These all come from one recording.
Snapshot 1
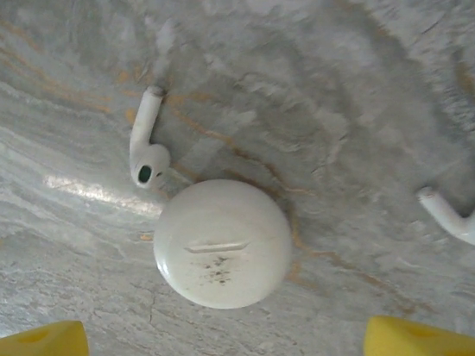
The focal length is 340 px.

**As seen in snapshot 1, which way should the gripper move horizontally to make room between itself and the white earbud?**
right

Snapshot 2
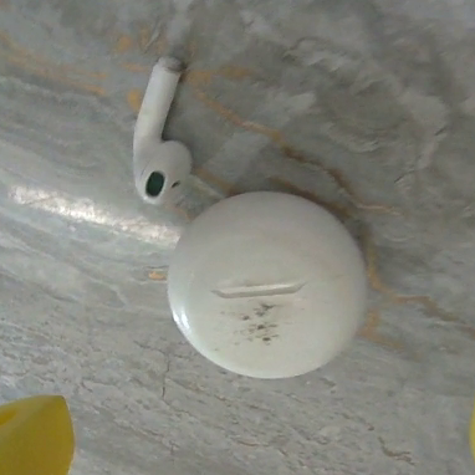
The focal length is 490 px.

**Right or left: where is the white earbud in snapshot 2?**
left

